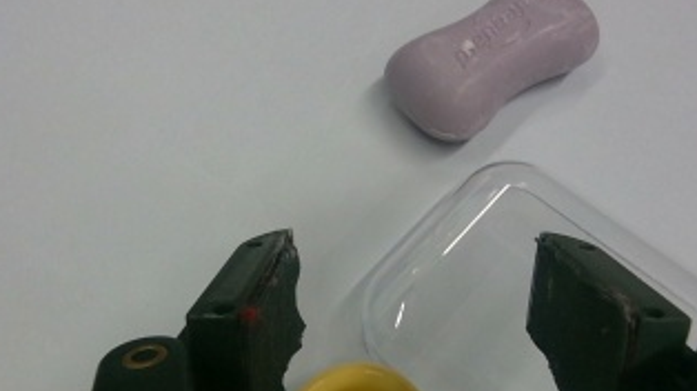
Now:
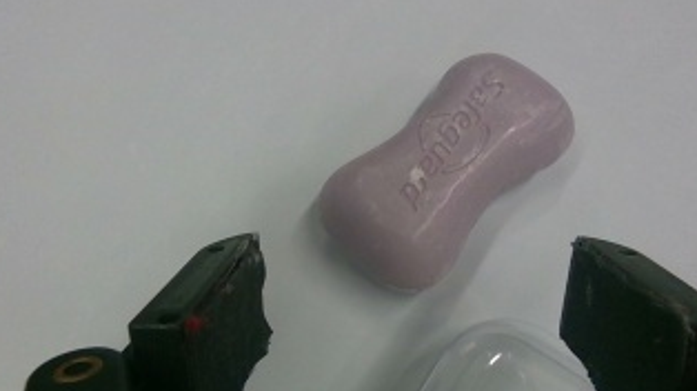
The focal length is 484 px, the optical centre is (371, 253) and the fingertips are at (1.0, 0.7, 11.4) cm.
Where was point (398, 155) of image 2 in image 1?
[456, 31]
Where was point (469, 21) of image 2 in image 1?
out of view
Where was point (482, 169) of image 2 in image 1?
[521, 51]
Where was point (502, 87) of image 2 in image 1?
out of view
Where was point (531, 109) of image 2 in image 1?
[565, 13]
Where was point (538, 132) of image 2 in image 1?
[568, 31]
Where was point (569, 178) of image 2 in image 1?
[590, 86]
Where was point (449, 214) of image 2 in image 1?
[490, 77]
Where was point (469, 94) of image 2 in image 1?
out of view
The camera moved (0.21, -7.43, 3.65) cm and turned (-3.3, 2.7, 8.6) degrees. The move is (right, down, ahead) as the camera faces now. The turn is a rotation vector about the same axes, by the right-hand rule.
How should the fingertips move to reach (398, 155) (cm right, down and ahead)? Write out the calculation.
Same point in image 1: (456, 31)
Lens distortion: small
Corrected for the turn = (456, 31) rotated by (3.3, -2.7, -8.6) degrees = (398, -11)
Disparity in y = -11 - 155 = -166 px
Pixels from centre = -11 - 253 = -264 px
Depth = (focal length * move down - pixels from centre * move ahead) / disparity = (484 * (-7.43) - (-264) * 3.65) / (-166) = (-3596.12 - (-963.6)) / (-166) = -2632.52 / (-166) = 15.9 cm
Right of the camera = (x - centre x) * depth / focal length = (398 - 371) * 15.9 / 484 = 0.9 cm
Down from the camera = (y - centre y) * depth / focal length = (155 - 253) * 15.9 / 484 = -3.2 cm
Offset = (right, down, depth) - fingertips = (0.9, -3.2, 15.9) - (1.0, 0.7, 11.4) = (-0.1, -3.9, 4.5) cm
Would closing now pinch that exact spot? no
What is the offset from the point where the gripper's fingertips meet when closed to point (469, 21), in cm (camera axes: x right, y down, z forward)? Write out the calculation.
Same point in image 1: out of view, so can't triangulate
Estimated depth ~ 20.9 cm
Right of the camera = (x - centre x) * depth / focal length = (469 - 371) * 20.9 / 484 = 4.2 cm
Down from the camera = (y - centre y) * depth / focal length = (21 - 253) * 20.9 / 484 = -10.0 cm
Offset = (right, down, depth) - fingertips = (4.2, -10.0, 20.9) - (1.0, 0.7, 11.4) = (3.2, -10.7, 9.5) cm
Would closing now pinch that exact spot? no
